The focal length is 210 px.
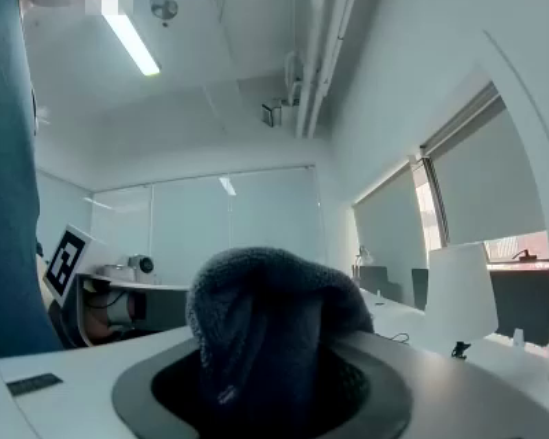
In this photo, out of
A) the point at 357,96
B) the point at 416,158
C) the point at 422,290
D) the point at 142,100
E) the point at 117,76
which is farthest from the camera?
the point at 142,100

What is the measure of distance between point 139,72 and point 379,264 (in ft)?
12.900

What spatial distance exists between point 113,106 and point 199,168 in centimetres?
208.7

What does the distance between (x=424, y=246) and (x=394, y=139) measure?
76.2 cm

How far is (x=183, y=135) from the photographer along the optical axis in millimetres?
2912

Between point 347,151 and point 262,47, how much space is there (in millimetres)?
1737

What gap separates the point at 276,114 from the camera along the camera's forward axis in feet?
8.979

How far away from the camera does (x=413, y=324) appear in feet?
2.883

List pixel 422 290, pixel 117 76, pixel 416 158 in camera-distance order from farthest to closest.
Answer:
pixel 117 76 → pixel 416 158 → pixel 422 290

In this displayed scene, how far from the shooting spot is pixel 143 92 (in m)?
2.644

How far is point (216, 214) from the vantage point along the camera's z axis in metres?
2.726

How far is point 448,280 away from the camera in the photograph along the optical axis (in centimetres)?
33.5

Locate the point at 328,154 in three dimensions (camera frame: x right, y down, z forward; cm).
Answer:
(77.0, -92.6, 283.1)

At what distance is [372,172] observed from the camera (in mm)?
1676

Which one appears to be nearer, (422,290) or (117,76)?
(422,290)

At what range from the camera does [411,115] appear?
3.448 feet

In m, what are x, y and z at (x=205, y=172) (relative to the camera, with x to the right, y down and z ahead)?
(-0.976, -0.672, 2.806)

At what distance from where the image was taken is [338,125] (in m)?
2.431

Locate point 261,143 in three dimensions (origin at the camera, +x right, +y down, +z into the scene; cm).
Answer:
(-18.4, -109.3, 287.1)

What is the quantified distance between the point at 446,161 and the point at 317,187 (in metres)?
1.795

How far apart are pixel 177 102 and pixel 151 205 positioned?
178.4 cm

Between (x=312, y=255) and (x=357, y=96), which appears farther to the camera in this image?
(x=312, y=255)
